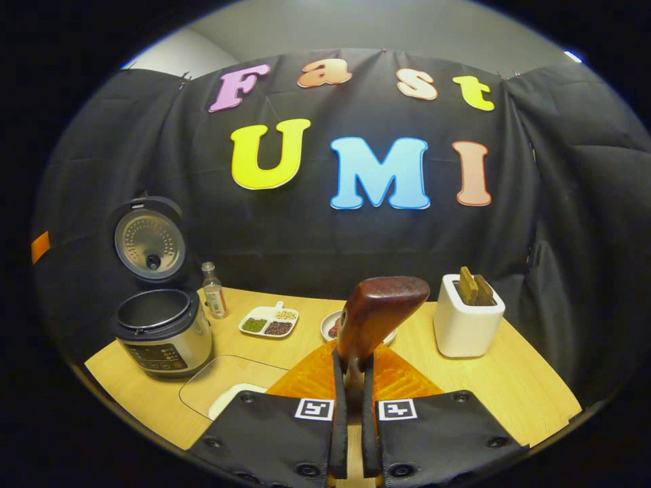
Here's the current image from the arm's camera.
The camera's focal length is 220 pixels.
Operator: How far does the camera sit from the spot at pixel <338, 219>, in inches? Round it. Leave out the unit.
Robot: 32
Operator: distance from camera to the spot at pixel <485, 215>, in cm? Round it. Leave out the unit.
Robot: 73
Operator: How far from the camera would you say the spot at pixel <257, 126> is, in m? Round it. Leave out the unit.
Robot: 0.77
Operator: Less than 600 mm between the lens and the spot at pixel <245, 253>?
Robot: nope
